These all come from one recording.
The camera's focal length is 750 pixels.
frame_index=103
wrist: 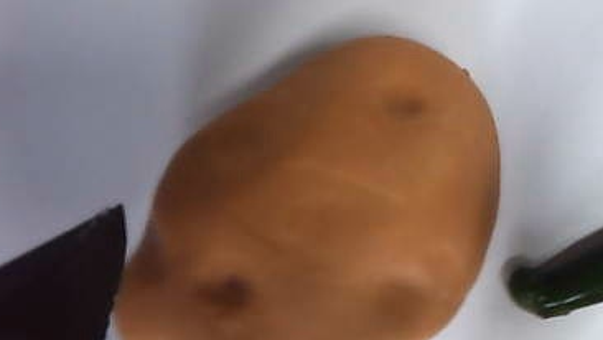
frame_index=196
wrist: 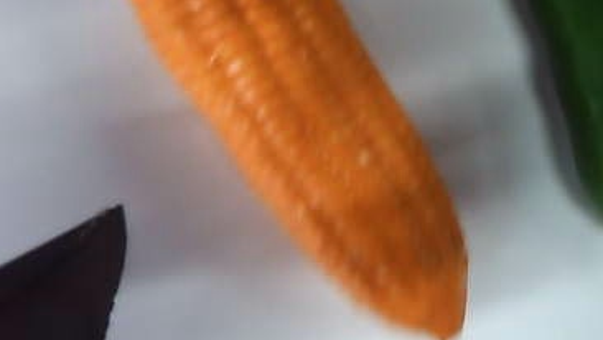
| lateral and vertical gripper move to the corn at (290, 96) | left: 0.02 m and up: 0.01 m |
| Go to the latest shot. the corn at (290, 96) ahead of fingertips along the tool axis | 0.05 m |
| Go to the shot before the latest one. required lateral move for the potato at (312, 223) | left |
